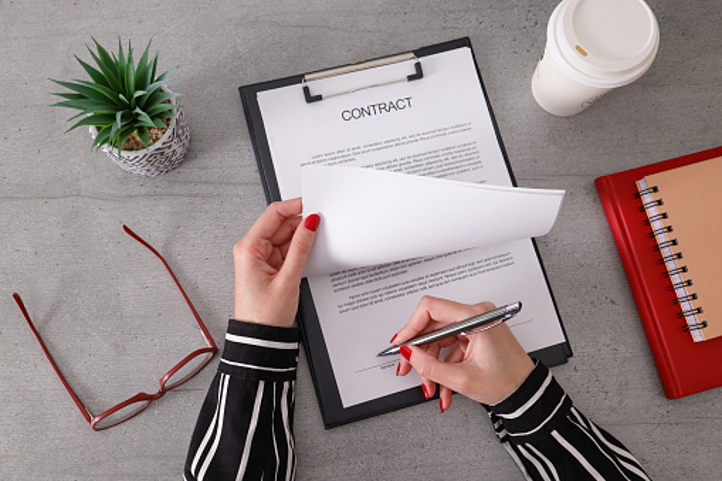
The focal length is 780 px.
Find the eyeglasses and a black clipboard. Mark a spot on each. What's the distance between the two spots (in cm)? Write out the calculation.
Eyeglasses: at (165, 380), depth ≈ 69.4 cm
Black clipboard: at (307, 301), depth ≈ 71.9 cm
Gap across the image ≈ 14.1 cm
Depth gap = 71.9 - 69.4 = 2.5 cm
Straight-line distance = √(gap across the image² + depth gap²) = √(14.1² + 2.5²) = 14.3 cm
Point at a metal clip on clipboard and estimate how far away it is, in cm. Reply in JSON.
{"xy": [359, 68], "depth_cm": 74.5}
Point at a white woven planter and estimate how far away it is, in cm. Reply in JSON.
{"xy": [158, 151], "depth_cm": 68.4}
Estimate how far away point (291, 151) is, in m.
0.73
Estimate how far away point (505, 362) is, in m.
0.69
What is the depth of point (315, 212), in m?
0.66
